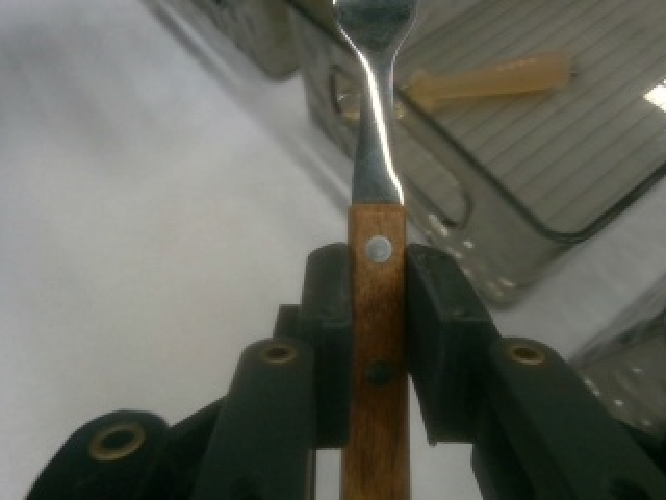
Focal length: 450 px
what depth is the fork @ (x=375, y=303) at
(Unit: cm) Depth: 8.8 centimeters.
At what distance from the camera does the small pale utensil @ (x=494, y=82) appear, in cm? That's 23.6 centimeters.
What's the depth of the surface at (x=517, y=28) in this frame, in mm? Approximately 265 millimeters.
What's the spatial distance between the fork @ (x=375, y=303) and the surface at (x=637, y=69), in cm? Just about 25.0 centimeters.
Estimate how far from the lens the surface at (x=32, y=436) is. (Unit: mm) Estimated at 193 millimeters.
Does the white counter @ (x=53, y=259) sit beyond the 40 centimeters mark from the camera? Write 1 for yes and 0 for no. 0
